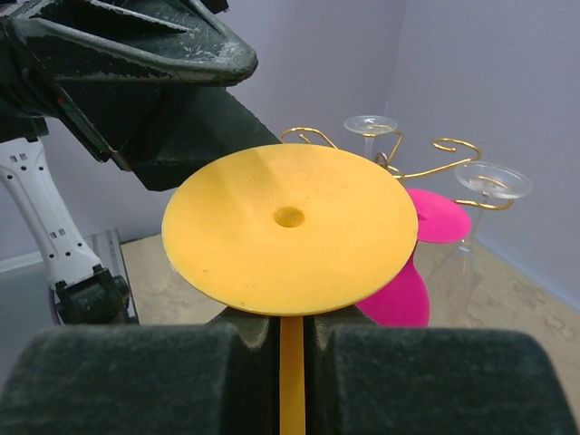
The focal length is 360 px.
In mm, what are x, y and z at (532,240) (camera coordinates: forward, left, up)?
(719, -483, -37)

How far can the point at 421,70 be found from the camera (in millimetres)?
847

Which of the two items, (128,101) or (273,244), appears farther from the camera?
(128,101)

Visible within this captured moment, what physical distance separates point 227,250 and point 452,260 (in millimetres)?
354

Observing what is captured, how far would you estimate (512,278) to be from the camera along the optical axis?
2.331 ft

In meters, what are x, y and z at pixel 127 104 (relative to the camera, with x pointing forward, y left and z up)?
(0.161, 0.077, 0.054)

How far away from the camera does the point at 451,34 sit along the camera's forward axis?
75.3 cm

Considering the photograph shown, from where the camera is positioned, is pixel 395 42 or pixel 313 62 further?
pixel 395 42

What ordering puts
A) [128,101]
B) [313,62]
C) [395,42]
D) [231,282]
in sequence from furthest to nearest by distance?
[395,42]
[313,62]
[128,101]
[231,282]

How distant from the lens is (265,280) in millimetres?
89

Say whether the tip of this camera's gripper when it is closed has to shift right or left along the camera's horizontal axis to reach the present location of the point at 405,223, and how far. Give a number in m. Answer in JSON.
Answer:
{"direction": "right", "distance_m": 0.032}

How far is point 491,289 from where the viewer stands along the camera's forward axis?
2.249 ft

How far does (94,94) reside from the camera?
5.68 inches

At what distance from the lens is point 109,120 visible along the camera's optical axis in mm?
153

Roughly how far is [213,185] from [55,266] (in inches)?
17.88

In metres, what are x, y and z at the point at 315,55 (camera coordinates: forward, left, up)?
(0.800, -0.045, 0.376)

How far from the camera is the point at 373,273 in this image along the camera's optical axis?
0.09 metres

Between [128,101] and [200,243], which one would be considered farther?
[128,101]

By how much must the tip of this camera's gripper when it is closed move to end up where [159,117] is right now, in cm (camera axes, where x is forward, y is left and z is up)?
(2.3, 6.5, 6.7)

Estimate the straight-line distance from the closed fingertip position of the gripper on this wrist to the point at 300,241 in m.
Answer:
0.05

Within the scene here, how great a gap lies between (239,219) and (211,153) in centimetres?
5.6

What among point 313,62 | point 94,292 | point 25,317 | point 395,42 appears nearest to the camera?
point 94,292

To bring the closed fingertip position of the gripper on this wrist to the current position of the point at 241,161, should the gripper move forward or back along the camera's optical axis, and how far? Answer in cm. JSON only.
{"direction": "back", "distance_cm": 2.7}

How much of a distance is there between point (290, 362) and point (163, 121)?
0.436 ft

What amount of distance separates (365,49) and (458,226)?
2.347ft

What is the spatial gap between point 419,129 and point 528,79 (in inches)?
11.24

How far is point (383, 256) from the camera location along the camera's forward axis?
0.09 metres
